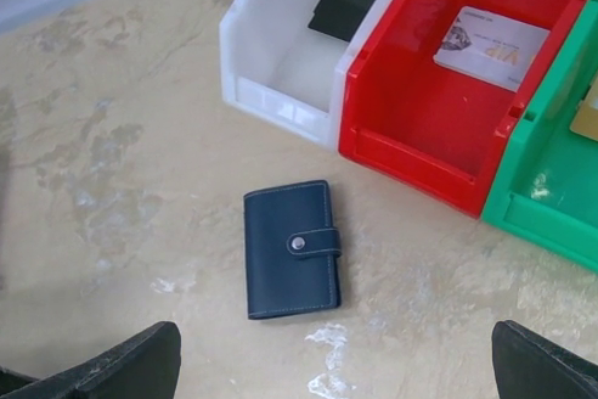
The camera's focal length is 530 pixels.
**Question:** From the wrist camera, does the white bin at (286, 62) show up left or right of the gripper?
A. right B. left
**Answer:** B.

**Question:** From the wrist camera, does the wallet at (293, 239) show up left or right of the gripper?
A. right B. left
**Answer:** B.

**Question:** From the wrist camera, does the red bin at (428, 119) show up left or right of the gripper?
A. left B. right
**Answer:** B.

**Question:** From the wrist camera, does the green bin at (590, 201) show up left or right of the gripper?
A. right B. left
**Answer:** A.

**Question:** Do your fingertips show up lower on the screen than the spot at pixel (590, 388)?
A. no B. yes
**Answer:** A.

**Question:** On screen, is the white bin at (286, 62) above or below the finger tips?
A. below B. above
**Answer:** B.

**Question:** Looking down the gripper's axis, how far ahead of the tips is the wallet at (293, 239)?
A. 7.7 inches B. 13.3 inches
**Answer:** A.

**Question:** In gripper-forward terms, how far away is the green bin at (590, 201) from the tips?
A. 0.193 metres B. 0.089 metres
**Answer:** A.

